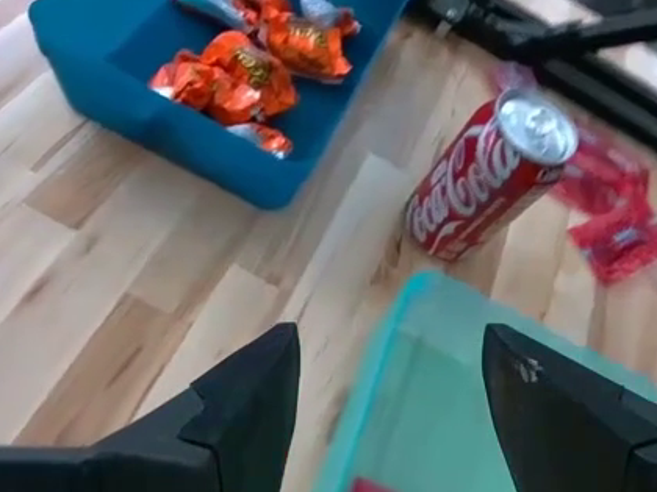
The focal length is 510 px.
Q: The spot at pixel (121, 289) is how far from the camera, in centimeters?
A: That's 30.5 centimeters.
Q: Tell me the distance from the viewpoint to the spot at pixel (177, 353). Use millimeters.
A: 297 millimeters or so.
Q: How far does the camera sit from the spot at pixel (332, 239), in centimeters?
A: Close to 36.4 centimeters.
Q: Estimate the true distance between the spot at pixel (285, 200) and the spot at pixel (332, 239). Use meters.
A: I'd say 0.045 meters.
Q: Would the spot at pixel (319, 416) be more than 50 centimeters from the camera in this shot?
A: no
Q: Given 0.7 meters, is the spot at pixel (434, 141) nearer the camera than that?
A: yes
